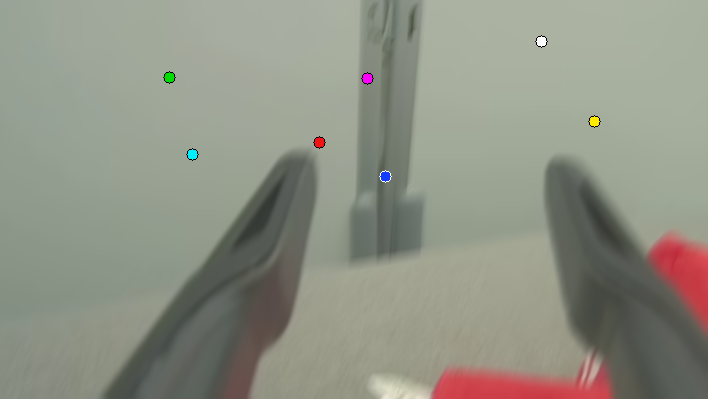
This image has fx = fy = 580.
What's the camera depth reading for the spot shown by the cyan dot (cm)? About 72.5 cm
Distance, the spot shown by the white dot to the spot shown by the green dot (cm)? About 49.0 cm
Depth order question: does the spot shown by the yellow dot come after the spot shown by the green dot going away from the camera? Yes
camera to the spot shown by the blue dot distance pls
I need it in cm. About 81.7 cm
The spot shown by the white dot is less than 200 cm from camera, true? Yes
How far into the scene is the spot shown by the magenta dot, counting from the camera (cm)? About 74.0 cm
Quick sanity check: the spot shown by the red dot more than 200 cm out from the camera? No
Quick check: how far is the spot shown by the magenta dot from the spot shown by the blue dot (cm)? About 14.9 cm
